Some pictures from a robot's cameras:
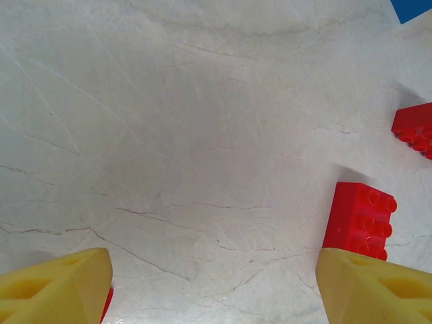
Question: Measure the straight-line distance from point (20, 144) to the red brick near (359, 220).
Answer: Approx. 0.187 meters

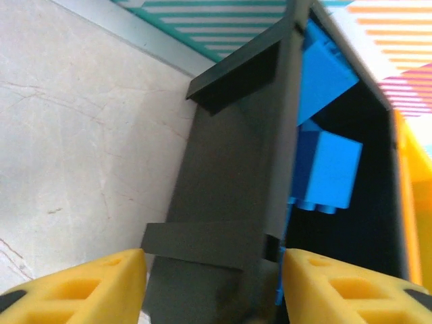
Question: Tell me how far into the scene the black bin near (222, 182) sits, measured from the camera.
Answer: Approx. 0.119 meters

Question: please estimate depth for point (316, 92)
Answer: Approx. 0.126 meters

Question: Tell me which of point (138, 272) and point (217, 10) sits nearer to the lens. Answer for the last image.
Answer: Point (138, 272)

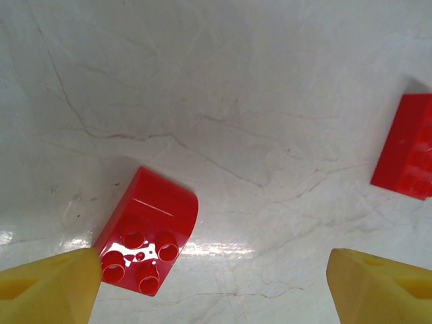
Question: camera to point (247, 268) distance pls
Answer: Approx. 0.157 meters

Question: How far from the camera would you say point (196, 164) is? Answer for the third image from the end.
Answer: Approx. 0.149 meters

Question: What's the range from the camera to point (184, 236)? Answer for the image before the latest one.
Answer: Approx. 0.109 meters

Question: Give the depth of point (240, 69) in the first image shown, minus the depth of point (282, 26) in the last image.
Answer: 0.027 meters

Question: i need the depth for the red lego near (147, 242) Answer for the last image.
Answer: Approx. 0.111 meters

